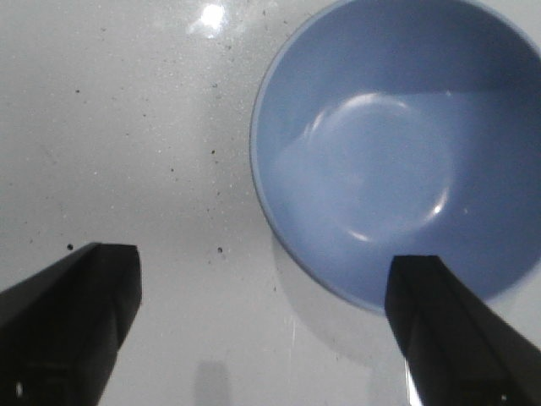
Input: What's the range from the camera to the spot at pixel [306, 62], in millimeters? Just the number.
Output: 194
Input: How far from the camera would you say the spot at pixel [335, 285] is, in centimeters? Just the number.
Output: 16.3
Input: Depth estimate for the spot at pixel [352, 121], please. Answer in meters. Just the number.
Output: 0.224
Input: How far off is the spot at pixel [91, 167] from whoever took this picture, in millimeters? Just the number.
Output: 225
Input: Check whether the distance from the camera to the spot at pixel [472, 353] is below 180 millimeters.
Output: yes
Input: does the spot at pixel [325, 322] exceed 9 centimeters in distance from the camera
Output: yes
